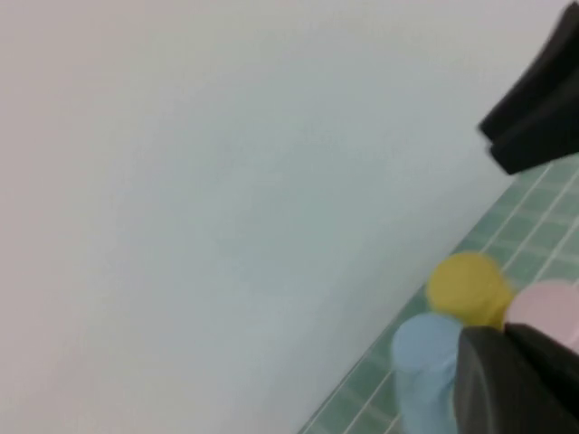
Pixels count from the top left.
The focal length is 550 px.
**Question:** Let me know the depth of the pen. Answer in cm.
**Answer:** not in this picture

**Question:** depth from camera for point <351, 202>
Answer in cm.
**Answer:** 56.6 centimetres

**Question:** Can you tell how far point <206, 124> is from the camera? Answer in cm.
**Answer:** 45.3 centimetres

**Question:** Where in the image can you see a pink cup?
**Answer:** <547, 308>

